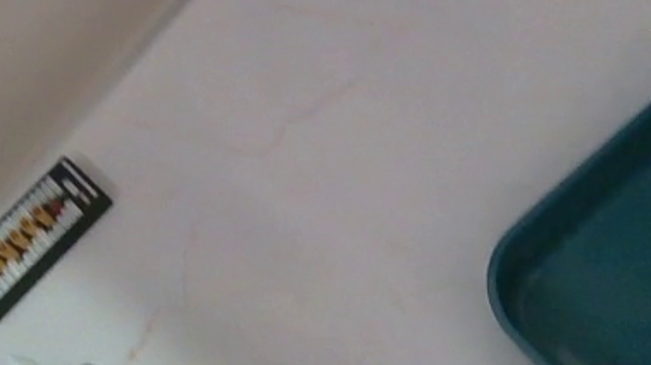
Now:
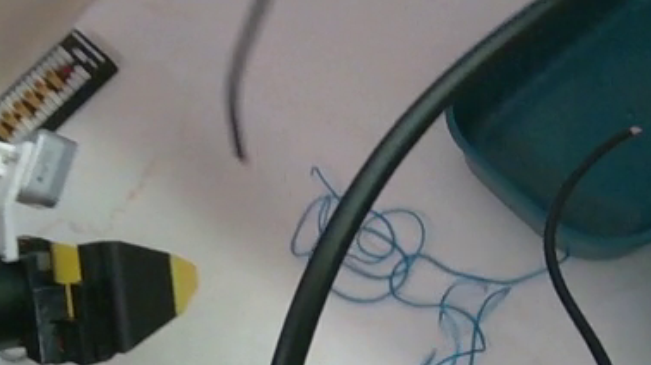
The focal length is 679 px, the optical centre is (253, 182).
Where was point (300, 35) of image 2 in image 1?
[312, 167]
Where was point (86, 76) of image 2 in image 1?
[78, 213]
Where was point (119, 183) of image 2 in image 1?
[117, 339]
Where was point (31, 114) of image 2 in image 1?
[19, 256]
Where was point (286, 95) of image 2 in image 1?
[300, 239]
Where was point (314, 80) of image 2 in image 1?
[330, 221]
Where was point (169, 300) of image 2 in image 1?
out of view
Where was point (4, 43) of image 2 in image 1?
out of view
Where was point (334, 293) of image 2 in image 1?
out of view
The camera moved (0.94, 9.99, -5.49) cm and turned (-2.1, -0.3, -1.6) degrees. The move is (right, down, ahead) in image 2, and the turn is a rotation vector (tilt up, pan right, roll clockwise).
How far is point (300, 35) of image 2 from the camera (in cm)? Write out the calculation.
In image 1: (312, 167)
Lens distortion: small
Corrected for the turn = (312, 167) rotated by (2.1, 0.3, 1.6) degrees = (316, 144)
Disparity in y = 144 - 35 = 109 px
Pixels from centre = 144 - 182 = -38 px
Depth = (focal length * move down - pixels from centre * move ahead) / disparity = (679 * 9.99 - (-38) * (-5.49)) / 109 = (6783.21 - 208.62) / 109 = 6574.59 / 109 = 60.3 cm
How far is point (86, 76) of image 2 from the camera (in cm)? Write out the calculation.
In image 1: (78, 213)
Lens distortion: small
Corrected for the turn = (78, 213) rotated by (2.1, 0.3, 1.6) degrees = (81, 183)
Disparity in y = 183 - 76 = 107 px
Pixels from centre = 183 - 182 = 1 px
Depth = (focal length * move down - pixels from centre * move ahead) / disparity = (679 * 9.99 - 1 * (-5.49)) / 107 = (6783.21 - (-5.49)) / 107 = 6788.7 / 107 = 63.4 cm
